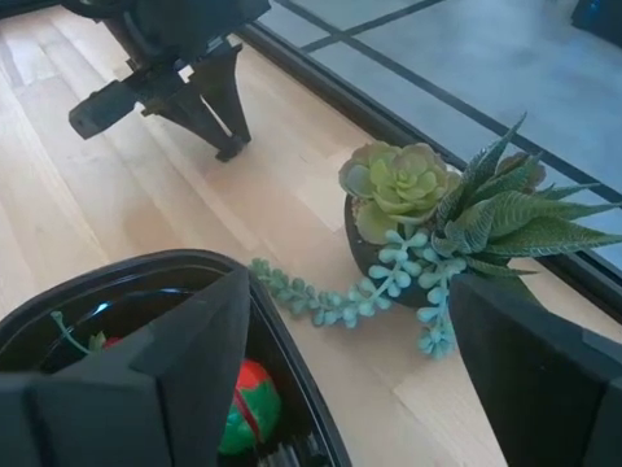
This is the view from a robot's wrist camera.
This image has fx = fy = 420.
The z-distance from the camera to point (389, 190) is 236 mm.
Point (219, 108) is at a depth of 349 mm.
Of point (178, 132) and point (553, 48), the one nearer the lens is point (178, 132).
